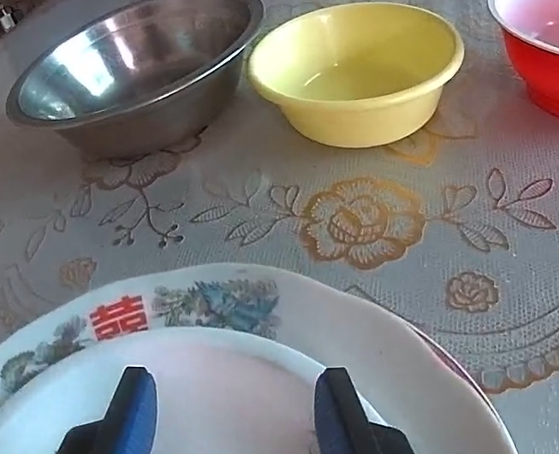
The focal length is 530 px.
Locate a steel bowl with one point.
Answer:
(135, 68)

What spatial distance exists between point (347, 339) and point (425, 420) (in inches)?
1.35

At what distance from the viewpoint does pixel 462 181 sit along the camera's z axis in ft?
0.780

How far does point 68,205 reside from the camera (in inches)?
11.38

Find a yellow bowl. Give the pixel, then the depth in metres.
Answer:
[358,73], 0.307 metres

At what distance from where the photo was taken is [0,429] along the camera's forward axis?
147 millimetres

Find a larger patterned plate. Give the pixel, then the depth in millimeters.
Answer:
(212,308), 170 millimeters

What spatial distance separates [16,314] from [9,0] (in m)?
2.397

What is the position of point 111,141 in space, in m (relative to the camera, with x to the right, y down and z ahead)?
(-0.093, -0.048, 0.280)

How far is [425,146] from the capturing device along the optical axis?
10.25 inches

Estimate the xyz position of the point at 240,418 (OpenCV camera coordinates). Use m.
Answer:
(-0.011, 0.058, 0.151)

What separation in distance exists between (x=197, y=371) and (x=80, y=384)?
0.040 metres

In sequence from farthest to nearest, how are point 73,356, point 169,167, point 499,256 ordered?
1. point 169,167
2. point 499,256
3. point 73,356

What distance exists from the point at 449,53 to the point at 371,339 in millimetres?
170

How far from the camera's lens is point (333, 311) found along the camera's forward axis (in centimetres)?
15.8

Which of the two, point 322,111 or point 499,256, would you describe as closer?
point 499,256

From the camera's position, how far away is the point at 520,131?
254 mm

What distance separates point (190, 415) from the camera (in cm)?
15.6

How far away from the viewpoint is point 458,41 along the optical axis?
245 millimetres

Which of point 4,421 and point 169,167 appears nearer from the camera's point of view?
point 4,421
